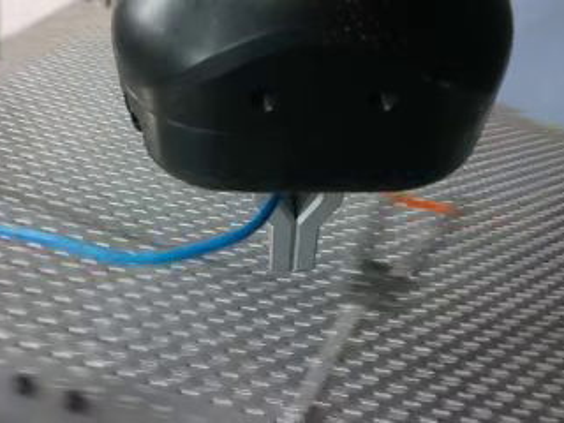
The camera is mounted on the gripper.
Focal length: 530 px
The z-distance from the camera to the spot at (254, 351) is thirty-five centimetres.
The camera sees the spot at (187, 233) at a depth of forty-three centimetres.
Weighing the spot at (66, 307) against the spot at (422, 348) for camera distance, the nearer is the spot at (66, 307).
Seen from the camera, the spot at (29, 305) lies at a depth of thirty-three centimetres.
The spot at (483, 356) is at a depth of forty-one centimetres.
